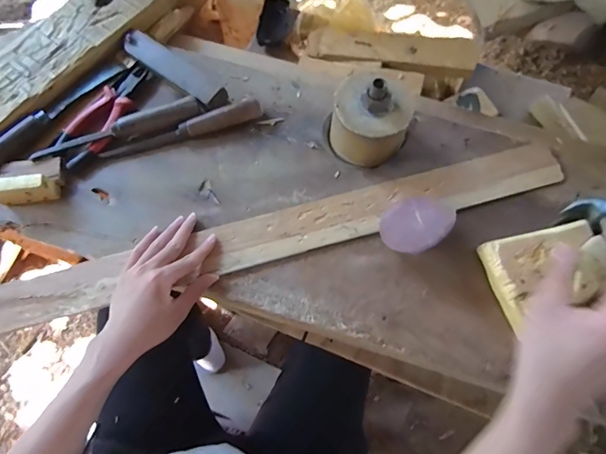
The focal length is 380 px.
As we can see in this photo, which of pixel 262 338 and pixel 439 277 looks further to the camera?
pixel 262 338

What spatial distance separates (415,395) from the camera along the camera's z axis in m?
1.093

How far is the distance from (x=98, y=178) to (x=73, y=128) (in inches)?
3.62

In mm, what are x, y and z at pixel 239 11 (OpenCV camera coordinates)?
(-141, -477, 845)

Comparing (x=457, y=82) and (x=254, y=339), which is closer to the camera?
(x=457, y=82)

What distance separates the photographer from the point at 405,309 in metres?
0.473

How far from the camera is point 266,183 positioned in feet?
1.761

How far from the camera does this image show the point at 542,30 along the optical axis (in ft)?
4.577

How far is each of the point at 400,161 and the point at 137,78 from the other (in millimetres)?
416

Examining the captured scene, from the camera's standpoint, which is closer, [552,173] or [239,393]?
[552,173]

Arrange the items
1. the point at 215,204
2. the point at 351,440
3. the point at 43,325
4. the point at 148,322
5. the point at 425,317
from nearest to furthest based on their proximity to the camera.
the point at 148,322 → the point at 425,317 → the point at 215,204 → the point at 351,440 → the point at 43,325

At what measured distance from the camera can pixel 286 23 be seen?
72.1 cm

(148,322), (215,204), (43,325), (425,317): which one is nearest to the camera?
(148,322)

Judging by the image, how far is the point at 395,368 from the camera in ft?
1.788

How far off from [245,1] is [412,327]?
0.734 metres

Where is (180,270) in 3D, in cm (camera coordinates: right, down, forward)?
(-14.6, 5.2, 45.3)

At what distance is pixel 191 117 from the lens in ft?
1.800

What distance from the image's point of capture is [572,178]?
21.13 inches

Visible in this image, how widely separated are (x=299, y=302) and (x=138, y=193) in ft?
0.896

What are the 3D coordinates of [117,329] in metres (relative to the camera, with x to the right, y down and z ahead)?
(-0.208, 0.115, 0.426)

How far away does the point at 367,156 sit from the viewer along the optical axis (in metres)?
0.534

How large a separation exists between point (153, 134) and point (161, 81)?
0.103 m

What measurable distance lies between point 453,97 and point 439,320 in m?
0.407
